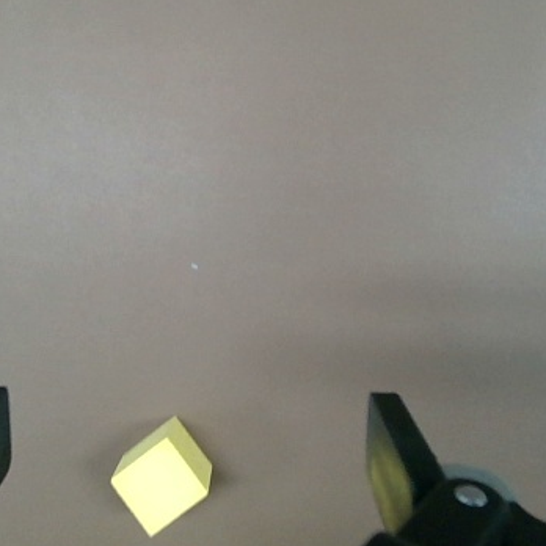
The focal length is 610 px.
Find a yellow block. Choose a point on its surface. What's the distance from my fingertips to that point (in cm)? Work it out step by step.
Where the fingertips would meet: pixel (189, 423), depth ≈ 16.4 cm
Yellow block: pixel (162, 477), depth ≈ 52.5 cm
Ahead = object depth - fingertip depth = 52.5 - 16.4 = 36.1 cm
Right of the fingertips ≈ -4.6 cm
Down from the fingertips ≈ 18.4 cm
Straight-line distance = √(ahead² + right² + down²) = √(36.1² + (-4.6)² + 18.4²) = 40.8 cm
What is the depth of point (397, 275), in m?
0.582
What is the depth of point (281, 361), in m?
0.584
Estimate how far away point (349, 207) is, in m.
0.586
